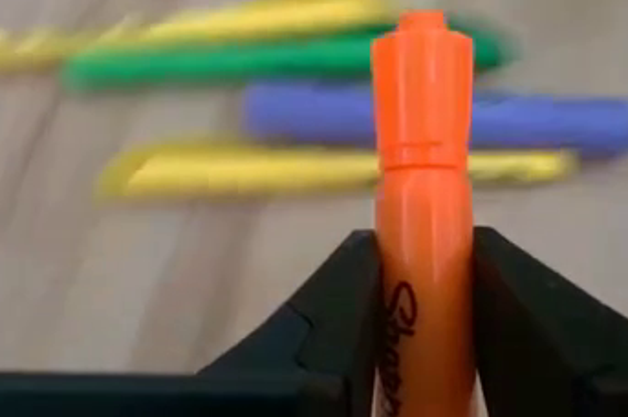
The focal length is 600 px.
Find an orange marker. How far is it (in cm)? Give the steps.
Location: (423, 149)
Edge pixels: (378, 243), (474, 243)
Size in the image = 474 - 378 = 96 px
True size ~ 1.5 cm
Depth = focal length * true size / size in the image = 600 * 1.5 / 96 = 9.4 cm
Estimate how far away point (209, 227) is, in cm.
16.9
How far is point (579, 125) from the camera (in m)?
0.173
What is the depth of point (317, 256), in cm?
16.8
